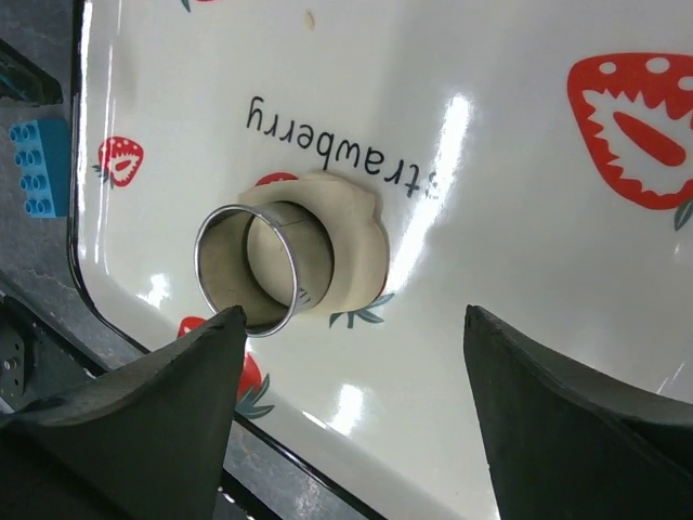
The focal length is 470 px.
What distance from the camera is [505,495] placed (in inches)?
4.17

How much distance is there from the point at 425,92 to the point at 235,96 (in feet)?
0.332

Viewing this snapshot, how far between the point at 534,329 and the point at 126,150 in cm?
25.2

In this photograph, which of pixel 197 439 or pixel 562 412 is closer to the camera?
pixel 562 412

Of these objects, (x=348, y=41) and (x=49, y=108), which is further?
(x=49, y=108)

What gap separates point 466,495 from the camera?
0.706ft

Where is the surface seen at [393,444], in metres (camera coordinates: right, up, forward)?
(0.023, -0.092, 0.231)

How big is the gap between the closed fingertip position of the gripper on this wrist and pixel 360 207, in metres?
0.067

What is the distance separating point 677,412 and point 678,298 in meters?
0.112

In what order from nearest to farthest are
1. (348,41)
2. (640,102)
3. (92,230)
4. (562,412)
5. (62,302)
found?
(562,412) → (640,102) → (348,41) → (92,230) → (62,302)

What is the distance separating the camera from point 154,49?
0.258 metres

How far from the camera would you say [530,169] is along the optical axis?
17.1 centimetres

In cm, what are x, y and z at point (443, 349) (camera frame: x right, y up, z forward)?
(4.3, -3.9, 20.5)

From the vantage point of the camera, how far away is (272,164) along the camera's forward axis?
0.232m

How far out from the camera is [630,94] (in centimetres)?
15.0

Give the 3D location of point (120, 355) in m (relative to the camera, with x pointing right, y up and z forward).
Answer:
(-0.167, -0.071, 0.348)

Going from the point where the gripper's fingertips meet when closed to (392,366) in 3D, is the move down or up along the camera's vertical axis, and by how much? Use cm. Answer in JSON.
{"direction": "down", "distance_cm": 3.3}

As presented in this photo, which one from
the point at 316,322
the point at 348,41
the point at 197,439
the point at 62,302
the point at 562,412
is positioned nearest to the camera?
the point at 562,412

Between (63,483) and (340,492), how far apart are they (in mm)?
213

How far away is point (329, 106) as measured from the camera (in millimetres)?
209

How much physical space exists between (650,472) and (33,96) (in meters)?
0.292

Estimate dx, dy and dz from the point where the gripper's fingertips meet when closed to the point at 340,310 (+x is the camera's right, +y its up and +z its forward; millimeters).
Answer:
(-5, -7, 77)

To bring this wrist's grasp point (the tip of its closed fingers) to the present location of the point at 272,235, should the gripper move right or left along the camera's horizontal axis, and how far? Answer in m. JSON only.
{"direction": "left", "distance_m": 0.040}

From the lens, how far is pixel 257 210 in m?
0.204

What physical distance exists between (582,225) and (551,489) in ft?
0.368

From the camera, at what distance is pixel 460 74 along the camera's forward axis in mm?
177

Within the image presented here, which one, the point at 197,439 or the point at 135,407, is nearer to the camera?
the point at 135,407
